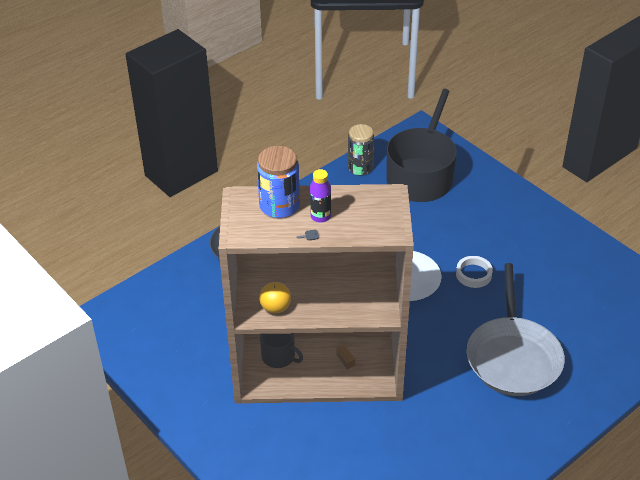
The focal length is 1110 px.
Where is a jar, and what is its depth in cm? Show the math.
Position in the image: (278, 181)
Endpoints: (277, 146), (279, 217)
Span in the image = √((279 - 277)² + (217 - 146)²) = 71 px
Actual span ≈ 15.3 cm
Depth = focal length × actual span / span in the image = 1110 × 15.3 / 71 = 239.2 cm
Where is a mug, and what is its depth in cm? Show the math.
Position in the image: (279, 350)
Endpoints: (261, 351), (298, 349)
Span in the image = √((298 - 261)² + (351 - 349)²) = 37 px
Actual span ≈ 9.2 cm
Depth = focal length × actual span / span in the image = 1110 × 9.2 / 37 = 276.0 cm
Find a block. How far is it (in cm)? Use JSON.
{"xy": [345, 356], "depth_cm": 273.8}
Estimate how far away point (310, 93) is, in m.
4.610
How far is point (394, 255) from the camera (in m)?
2.607
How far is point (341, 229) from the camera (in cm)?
235.3
